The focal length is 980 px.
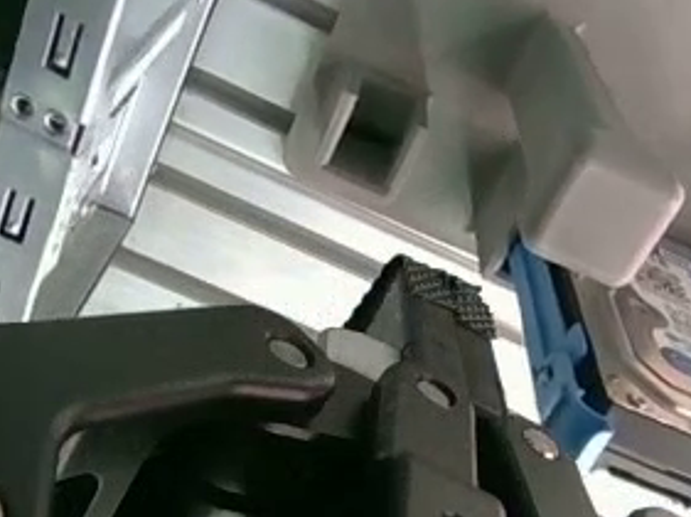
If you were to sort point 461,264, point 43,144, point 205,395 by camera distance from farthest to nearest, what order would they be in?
point 461,264
point 43,144
point 205,395

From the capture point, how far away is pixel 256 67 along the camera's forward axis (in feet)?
1.19

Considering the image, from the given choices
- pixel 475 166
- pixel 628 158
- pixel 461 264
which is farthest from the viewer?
pixel 461 264

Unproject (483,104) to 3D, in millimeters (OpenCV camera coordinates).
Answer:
(49, -54, 357)

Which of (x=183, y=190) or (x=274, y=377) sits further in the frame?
(x=183, y=190)

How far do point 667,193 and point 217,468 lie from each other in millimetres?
149

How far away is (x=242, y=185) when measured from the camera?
15.05 inches

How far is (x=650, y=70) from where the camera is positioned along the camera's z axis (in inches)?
13.67

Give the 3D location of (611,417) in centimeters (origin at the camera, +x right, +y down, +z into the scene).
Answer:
(6.4, 3.8, 23.3)

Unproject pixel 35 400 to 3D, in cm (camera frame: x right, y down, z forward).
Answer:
(-2.7, 1.2, 8.5)

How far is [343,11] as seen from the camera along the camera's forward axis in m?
0.35

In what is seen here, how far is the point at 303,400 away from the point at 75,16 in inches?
4.17

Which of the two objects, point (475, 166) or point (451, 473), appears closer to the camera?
point (451, 473)

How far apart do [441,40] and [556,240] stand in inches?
5.62

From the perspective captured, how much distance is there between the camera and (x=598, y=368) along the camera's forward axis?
244 millimetres

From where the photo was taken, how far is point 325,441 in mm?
109

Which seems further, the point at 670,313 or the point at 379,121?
the point at 379,121

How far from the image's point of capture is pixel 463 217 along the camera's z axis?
376mm

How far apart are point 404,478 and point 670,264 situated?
26.9 centimetres

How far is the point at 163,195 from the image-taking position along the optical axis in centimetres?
38.5

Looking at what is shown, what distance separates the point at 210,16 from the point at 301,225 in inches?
3.35

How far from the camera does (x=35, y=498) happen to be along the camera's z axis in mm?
74

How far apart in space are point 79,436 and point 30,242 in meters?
0.13
